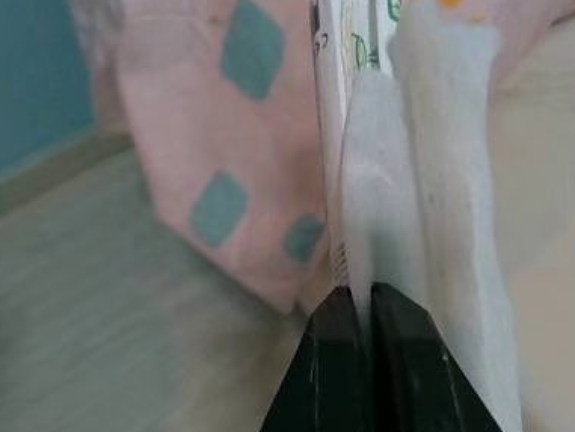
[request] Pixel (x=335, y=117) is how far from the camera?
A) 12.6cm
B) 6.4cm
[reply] A) 12.6cm
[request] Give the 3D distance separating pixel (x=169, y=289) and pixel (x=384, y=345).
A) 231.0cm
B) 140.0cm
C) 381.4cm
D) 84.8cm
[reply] D) 84.8cm
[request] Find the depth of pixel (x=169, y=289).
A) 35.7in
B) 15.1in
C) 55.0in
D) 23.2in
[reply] A) 35.7in
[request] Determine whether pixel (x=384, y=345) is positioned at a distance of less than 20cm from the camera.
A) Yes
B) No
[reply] A) Yes
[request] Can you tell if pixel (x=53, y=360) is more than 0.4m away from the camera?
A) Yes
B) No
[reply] A) Yes
